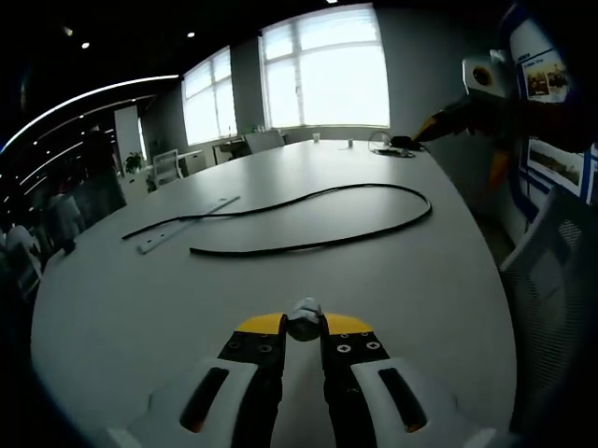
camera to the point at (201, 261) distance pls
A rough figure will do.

The depth is 268 millimeters.

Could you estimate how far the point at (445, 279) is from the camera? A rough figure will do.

About 192 millimeters from the camera.

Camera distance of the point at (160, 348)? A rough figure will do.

Maybe 136 millimeters.

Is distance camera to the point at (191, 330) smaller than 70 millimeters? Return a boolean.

False

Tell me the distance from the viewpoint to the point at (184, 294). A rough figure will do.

The depth is 209 millimeters.

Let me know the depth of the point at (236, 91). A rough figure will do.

About 2679 millimeters.

